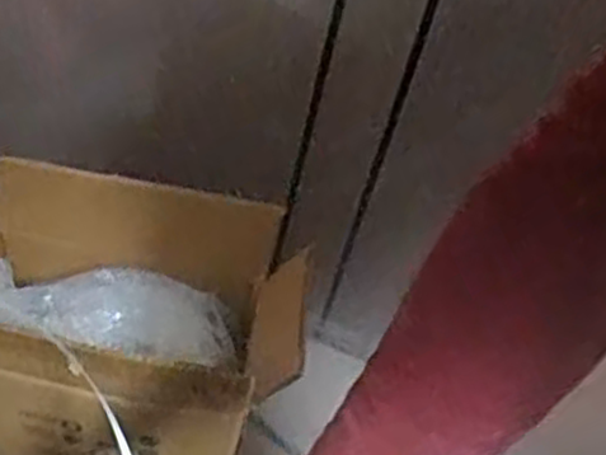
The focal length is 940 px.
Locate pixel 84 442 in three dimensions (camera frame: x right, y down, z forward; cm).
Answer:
(-19.8, 19.6, 82.4)

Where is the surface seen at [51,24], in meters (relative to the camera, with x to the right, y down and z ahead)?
(-0.365, -0.295, 1.352)

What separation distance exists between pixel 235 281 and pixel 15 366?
0.238 m

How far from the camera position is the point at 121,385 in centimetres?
70.9

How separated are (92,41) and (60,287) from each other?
0.639 meters

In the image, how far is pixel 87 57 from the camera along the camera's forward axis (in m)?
1.363

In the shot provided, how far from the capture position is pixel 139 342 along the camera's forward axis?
82.0 centimetres

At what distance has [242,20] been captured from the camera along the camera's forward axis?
0.897 metres

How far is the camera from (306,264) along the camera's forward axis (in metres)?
0.884

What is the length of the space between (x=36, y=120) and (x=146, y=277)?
0.677 m

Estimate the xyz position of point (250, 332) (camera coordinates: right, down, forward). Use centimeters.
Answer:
(-5.2, 10.1, 91.3)

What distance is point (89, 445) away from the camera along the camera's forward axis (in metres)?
0.825

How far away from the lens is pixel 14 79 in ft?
4.438

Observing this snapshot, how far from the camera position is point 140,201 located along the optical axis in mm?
829

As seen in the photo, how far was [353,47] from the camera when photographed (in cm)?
83.7
